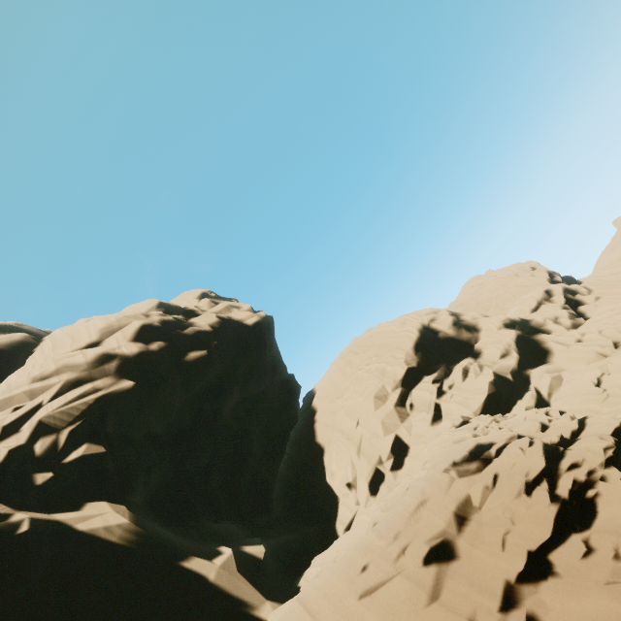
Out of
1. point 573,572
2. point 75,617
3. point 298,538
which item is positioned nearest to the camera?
point 573,572

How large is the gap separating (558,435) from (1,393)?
31489 mm

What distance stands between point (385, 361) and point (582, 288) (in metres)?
27.1

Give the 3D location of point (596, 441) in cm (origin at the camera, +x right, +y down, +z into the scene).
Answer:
(972, 447, 1056)

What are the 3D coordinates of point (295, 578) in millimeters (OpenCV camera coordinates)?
(-747, 13325, 15422)

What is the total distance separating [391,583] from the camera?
8.87m

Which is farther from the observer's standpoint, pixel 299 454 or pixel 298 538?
pixel 299 454

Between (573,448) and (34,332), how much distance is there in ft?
163

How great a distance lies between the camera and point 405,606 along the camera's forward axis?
820 cm

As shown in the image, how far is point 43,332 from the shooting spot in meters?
37.8

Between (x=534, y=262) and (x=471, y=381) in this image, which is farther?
(x=534, y=262)

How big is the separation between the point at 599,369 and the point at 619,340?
668cm

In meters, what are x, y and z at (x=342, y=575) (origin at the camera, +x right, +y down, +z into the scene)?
(0.95, 8.03, 9.39)

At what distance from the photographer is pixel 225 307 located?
40.2 m

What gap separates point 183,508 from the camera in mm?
18812

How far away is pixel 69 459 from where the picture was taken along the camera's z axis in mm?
16766

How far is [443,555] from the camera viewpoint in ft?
30.5

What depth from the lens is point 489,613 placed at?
7.75 meters

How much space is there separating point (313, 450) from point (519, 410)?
43.4 ft

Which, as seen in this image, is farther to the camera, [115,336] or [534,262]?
[534,262]

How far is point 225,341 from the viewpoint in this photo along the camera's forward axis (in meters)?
33.0

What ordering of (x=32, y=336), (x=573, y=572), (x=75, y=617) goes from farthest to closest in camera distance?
(x=32, y=336) → (x=75, y=617) → (x=573, y=572)

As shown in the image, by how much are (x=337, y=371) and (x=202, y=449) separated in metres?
12.0
